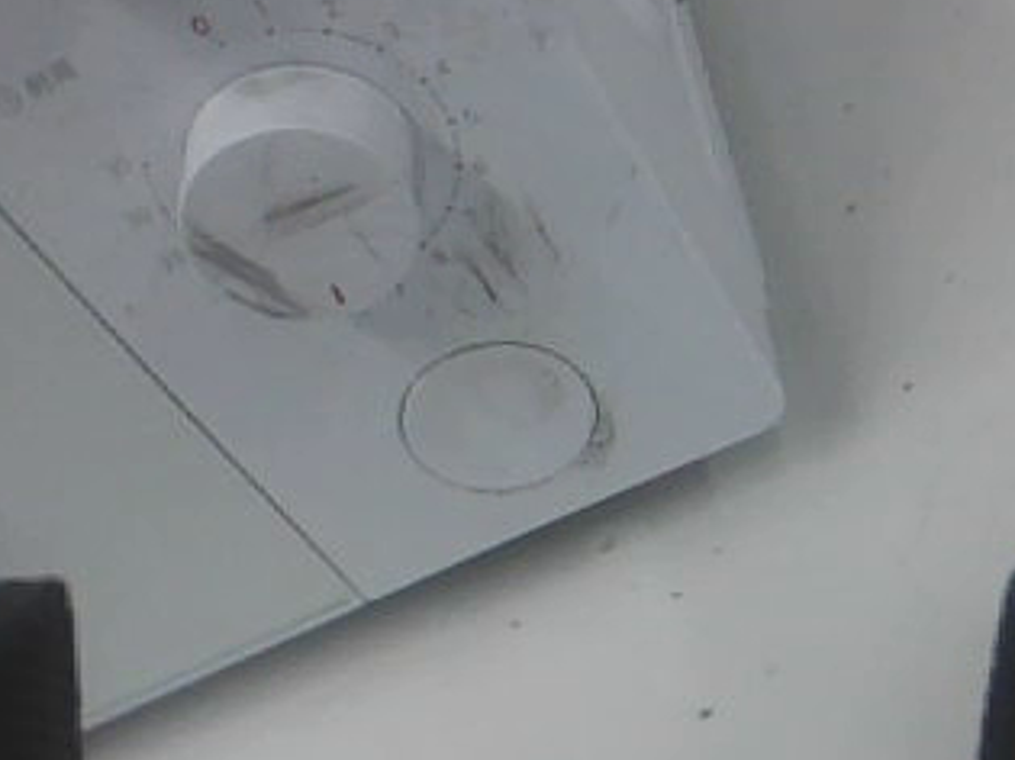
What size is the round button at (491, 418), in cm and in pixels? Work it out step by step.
Physical size ≈ 3.5 cm
Opposite edges: (404, 418), (597, 418)
Apparent size = 597 - 404 = 193 px
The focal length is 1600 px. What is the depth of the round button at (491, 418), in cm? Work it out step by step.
Distance from the camera = focal length · physical size / apparent size = 1600 · 3.5 / 193 = 29.0 cm
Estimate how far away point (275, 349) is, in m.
0.277
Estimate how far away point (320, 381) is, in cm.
28.1
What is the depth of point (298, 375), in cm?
28.0
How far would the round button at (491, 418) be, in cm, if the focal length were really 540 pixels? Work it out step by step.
Distance from the camera = focal length · physical size / apparent size = 540 · 3.5 / 193 = 9.8 cm
